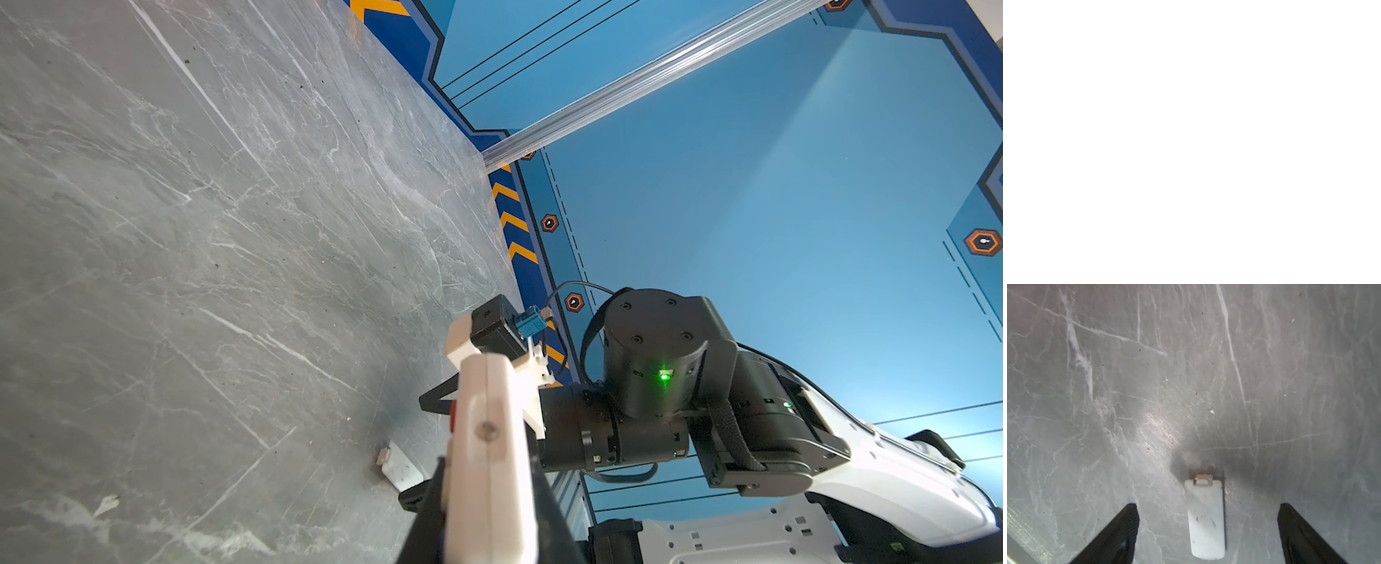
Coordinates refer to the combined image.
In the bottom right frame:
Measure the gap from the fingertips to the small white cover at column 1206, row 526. 3.6 cm
